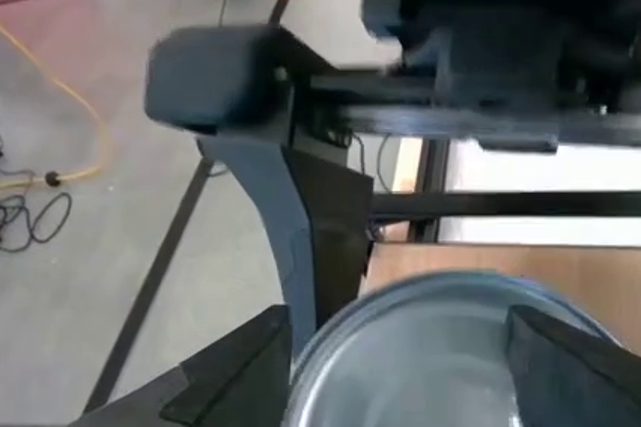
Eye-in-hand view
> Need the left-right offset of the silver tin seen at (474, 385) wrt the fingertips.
It comes to 1.7 cm right.
